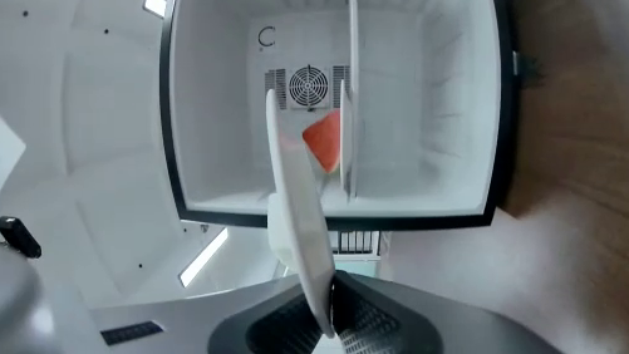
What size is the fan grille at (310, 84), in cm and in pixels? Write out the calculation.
True span ≈ 8.5 cm
Edges: (294, 101), (323, 72)
Span in pixels = √((323 − 294)² + (101 − 72)²) = 41 px
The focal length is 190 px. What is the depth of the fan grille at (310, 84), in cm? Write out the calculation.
Depth = focal length × true span ÷ span in pixels = 190 × 8.5 ÷ 41 = 39.4 cm
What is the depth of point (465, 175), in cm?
25.3
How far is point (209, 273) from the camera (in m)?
2.967
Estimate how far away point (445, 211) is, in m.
0.223
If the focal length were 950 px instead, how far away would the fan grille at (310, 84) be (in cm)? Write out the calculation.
Depth = focal length × true span ÷ span in pixels = 950 × 8.5 ÷ 41 = 197.0 cm
